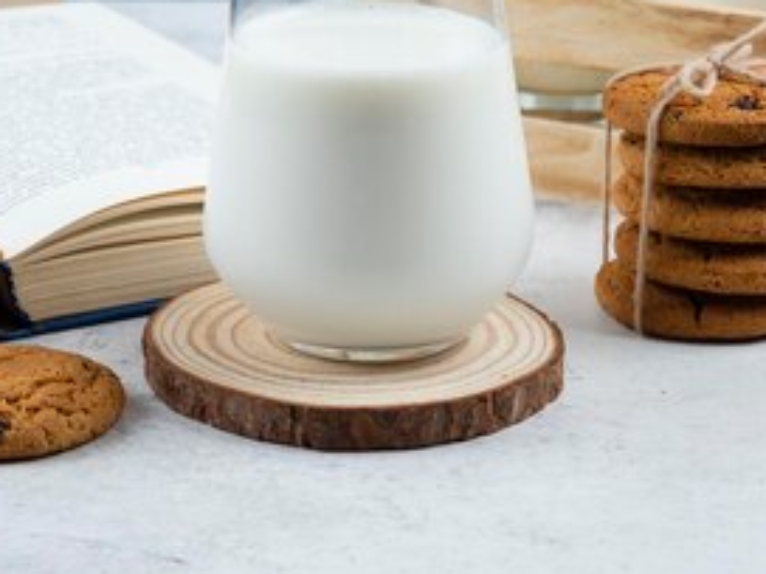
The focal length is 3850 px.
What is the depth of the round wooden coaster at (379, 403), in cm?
98.4
